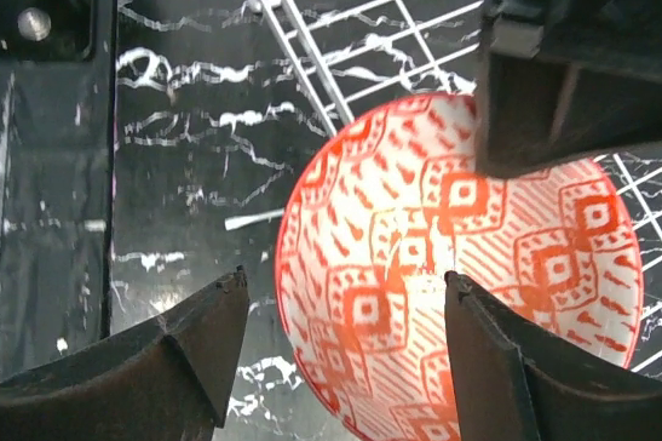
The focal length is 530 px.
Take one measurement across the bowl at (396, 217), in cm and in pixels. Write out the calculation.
True size ≈ 11.7 cm
Edges: (299, 367), (601, 171)
Size in pixels = √((601 − 299)² + (367 − 171)²) = 360 px
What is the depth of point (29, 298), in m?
0.325
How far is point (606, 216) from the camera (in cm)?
17.6
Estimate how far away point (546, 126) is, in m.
0.162
